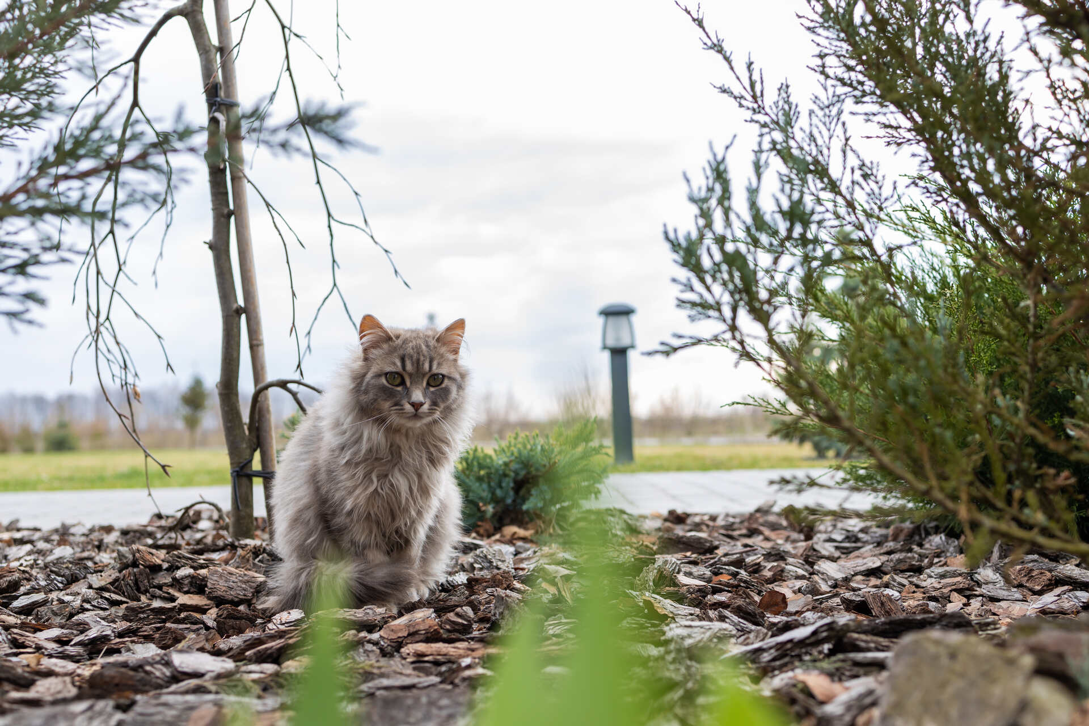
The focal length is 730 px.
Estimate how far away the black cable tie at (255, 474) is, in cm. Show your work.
Endpoints: (234, 509), (274, 471)
Physical size ≈ 31.9 cm
Size in the image = √((274 - 234)² + (509 - 471)²) = 55 px
Distance = focal length × physical size / size in the image = 730 × 31.9 / 55 = 423.4 cm
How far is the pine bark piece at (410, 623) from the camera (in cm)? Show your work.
Endpoints: (379, 634), (440, 626)
Physical size ≈ 20.9 cm
Size in the image = √((440 - 379)² + (634 - 626)²) = 62 px
Distance = focal length × physical size / size in the image = 730 × 20.9 / 62 = 246.1 cm
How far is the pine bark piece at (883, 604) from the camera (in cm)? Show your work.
Endpoints: (863, 590), (903, 614)
Physical size ≈ 17.7 cm
Size in the image = √((903 - 863)² + (614 - 590)²) = 47 px
Distance = focal length × physical size / size in the image = 730 × 17.7 / 47 = 274.9 cm
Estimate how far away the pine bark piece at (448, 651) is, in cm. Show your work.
Endpoints: (399, 652), (487, 650)
Physical size ≈ 26.9 cm
Size in the image = √((487 - 399)² + (652 - 650)²) = 88 px
Distance = focal length × physical size / size in the image = 730 × 26.9 / 88 = 223.1 cm
